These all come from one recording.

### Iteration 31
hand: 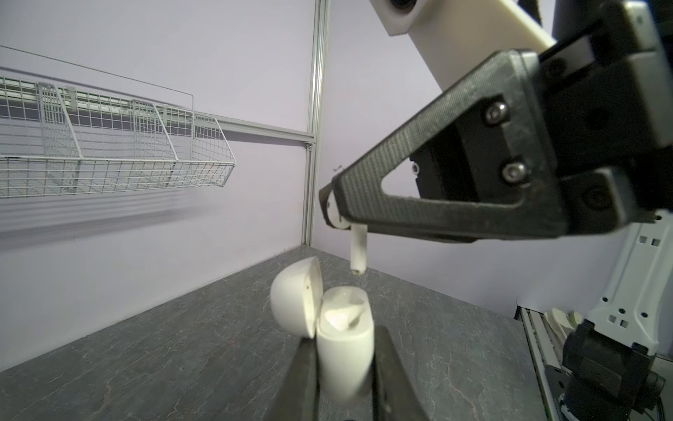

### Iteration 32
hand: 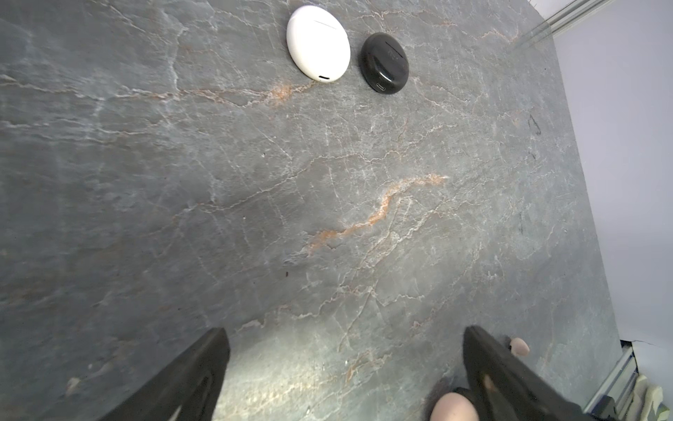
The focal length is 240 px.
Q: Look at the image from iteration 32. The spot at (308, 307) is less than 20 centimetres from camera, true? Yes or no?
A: Yes
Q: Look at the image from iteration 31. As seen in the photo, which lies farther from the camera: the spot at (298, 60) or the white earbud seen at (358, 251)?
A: The spot at (298, 60)
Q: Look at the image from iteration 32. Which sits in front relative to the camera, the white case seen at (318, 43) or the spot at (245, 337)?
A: The spot at (245, 337)
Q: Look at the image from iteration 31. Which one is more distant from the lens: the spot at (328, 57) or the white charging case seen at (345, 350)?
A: The spot at (328, 57)
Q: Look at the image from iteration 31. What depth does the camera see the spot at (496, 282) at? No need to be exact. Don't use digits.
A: Sixty-seven centimetres
